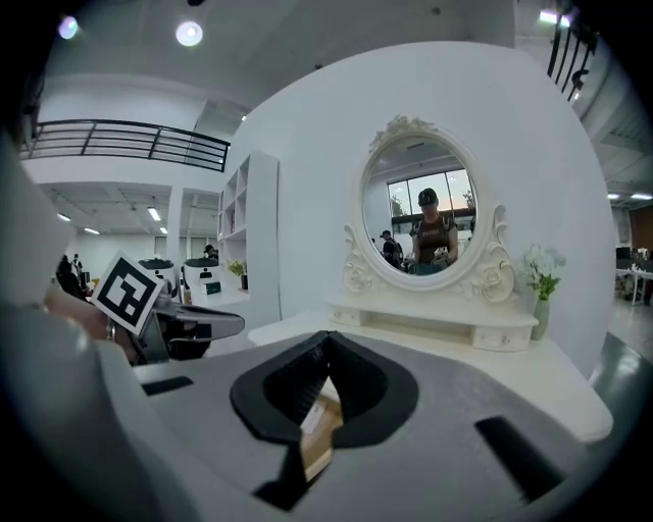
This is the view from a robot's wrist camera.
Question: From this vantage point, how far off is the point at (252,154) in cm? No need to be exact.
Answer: Approximately 104 cm.

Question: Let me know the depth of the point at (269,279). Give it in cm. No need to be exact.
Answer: The depth is 113 cm.

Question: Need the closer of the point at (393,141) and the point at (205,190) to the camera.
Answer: the point at (393,141)

